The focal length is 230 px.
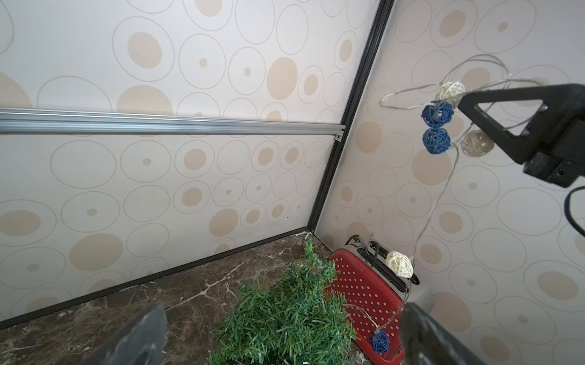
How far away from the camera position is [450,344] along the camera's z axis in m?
0.07

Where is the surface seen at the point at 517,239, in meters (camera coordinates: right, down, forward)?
(0.534, 0.128, 0.582)

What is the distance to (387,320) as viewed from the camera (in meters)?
0.56

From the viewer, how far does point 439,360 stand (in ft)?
0.24

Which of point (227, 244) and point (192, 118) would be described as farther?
point (227, 244)

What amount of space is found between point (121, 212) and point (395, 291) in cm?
68.4

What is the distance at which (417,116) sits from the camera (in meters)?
0.72

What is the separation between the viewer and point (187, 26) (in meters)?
0.46

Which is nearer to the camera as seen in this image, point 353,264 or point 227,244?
point 353,264

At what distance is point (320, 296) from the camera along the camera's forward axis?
30.5cm

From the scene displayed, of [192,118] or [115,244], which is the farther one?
[115,244]

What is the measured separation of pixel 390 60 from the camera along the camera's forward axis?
2.514 feet

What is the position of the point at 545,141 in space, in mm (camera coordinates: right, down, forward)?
(212, -32, 206)

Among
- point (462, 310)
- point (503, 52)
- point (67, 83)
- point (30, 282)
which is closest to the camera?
point (67, 83)

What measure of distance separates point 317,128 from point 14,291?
0.84 meters

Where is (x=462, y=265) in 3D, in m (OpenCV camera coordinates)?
(0.470, 0.215, 0.671)

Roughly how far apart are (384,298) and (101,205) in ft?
2.26

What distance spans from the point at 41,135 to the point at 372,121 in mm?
854

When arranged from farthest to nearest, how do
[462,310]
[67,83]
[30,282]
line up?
1. [462,310]
2. [30,282]
3. [67,83]

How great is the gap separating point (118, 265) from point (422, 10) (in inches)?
42.09

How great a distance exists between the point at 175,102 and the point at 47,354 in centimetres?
54.1

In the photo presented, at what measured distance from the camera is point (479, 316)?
65.3 cm

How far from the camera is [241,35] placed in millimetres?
532
